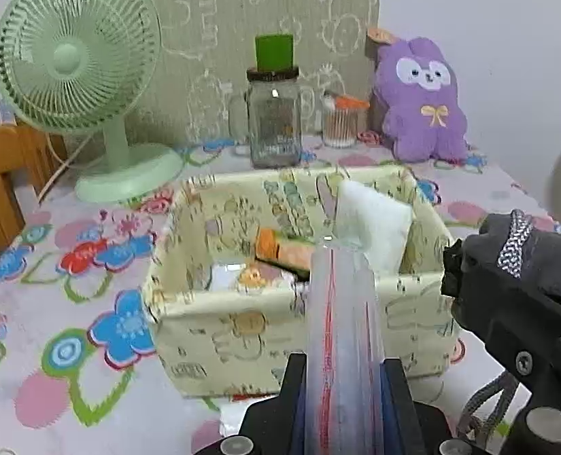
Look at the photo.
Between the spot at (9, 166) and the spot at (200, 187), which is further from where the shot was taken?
the spot at (9, 166)

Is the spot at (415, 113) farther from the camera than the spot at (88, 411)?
yep

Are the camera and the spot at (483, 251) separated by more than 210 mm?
nope

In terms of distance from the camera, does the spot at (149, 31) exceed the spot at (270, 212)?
yep

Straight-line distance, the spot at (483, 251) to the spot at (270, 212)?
265 mm

